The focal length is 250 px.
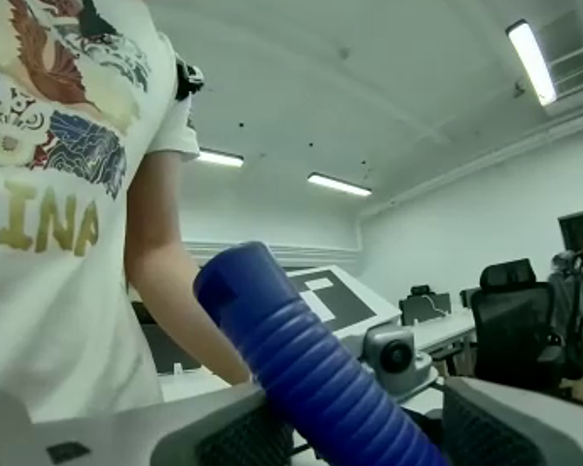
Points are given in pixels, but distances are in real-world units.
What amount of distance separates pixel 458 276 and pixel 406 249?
1.263m

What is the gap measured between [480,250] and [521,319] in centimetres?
299.1

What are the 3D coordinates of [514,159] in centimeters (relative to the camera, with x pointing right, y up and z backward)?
(346.7, 127.2, -295.6)

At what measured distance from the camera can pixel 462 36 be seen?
2.061m

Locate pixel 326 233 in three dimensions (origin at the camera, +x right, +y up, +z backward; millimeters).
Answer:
(764, -15, -5518)

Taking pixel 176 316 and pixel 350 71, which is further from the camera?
pixel 350 71

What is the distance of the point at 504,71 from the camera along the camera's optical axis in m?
2.276

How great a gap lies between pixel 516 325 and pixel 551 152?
3.432m

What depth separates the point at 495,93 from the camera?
263.6 cm

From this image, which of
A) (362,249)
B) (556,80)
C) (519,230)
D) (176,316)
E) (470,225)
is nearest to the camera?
(176,316)

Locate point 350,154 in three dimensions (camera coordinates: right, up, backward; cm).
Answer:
(101.5, 142.8, -437.3)

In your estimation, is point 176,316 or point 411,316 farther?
point 411,316

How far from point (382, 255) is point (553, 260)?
3.604 m

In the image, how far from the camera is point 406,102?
3.139 m

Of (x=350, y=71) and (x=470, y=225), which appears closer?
(x=350, y=71)

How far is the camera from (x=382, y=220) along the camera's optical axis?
210.93 inches

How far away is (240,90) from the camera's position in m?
3.156

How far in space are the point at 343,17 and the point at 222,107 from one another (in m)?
1.958

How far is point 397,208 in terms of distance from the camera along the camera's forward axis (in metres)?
5.028

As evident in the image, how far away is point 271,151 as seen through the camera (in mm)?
4347

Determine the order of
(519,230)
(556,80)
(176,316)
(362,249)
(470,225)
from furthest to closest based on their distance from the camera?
(362,249) → (470,225) → (519,230) → (556,80) → (176,316)

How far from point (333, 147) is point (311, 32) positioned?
204.6 cm

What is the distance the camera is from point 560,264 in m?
1.615
